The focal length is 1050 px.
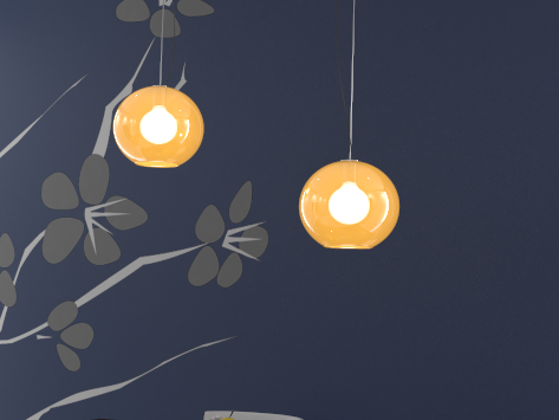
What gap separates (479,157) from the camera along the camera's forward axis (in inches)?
202

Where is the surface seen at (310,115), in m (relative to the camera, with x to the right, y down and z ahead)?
(0.16, -0.50, 5.56)

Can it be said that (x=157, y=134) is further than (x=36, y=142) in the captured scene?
No

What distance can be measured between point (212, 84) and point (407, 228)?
1.42m

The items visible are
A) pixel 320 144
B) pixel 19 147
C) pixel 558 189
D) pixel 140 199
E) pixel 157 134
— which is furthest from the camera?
pixel 19 147

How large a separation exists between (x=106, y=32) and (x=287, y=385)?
2.36 metres

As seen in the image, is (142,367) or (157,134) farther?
(142,367)

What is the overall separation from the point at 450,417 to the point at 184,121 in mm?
2068

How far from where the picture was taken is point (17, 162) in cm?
640

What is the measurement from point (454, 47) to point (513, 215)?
90cm

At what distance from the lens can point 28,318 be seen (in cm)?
624

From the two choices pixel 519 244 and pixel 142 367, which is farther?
pixel 142 367

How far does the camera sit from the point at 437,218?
5.19 meters

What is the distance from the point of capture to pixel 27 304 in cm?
625

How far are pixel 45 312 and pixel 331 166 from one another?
3049 mm

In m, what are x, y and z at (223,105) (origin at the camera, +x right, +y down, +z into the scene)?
(-0.31, -0.57, 5.80)

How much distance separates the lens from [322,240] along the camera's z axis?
12.1ft

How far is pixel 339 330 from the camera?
535 cm

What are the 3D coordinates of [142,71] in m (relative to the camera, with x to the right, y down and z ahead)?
(-0.79, -0.80, 6.06)

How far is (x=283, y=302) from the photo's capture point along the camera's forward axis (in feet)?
18.1

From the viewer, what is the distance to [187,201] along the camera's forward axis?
584 centimetres

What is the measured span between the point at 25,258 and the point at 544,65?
10.6ft

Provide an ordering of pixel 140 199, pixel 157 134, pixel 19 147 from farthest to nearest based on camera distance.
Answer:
1. pixel 19 147
2. pixel 140 199
3. pixel 157 134
